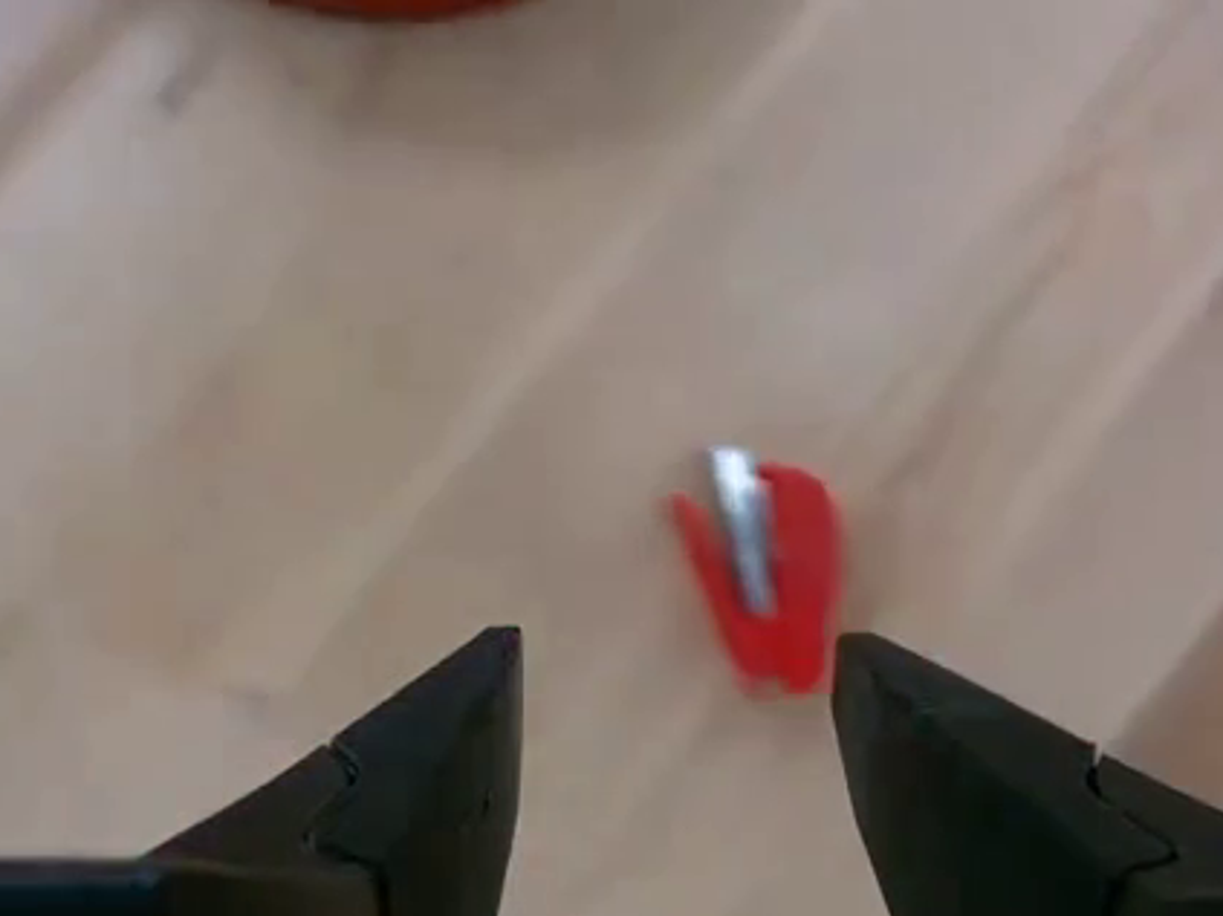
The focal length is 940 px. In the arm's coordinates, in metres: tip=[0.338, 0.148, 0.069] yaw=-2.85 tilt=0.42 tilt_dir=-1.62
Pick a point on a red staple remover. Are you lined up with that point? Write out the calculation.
Red staple remover: pixel (764, 567)
Spot straight below the gripper: (604, 648)
Offset right in the picture ≈ 0.024 m
Offset up in the picture ≈ 0.015 m
Picture right, in the arm's axes = (cos(yaw), sin(yaw)) = (cos(-2.85), sin(-2.85)) = (-0.958, -0.287)
Picture up, in the arm's axes = (-sin(yaw), cos(yaw)) = (0.287, -0.958)
Move = offset right · picture right + offset up · picture up = 0.024 · (-0.958, -0.287) + 0.015 · (0.287, -0.958) = (-0.019, -0.021) m
New position = tip + move = (0.338, 0.148) + (-0.019, -0.021) = (0.319, 0.127) m
Distance to move = √((-0.019)² + (-0.021)²) = 0.028 m
Lined up (within 0.02 m)? 0.028 ≥ 0.02, so no
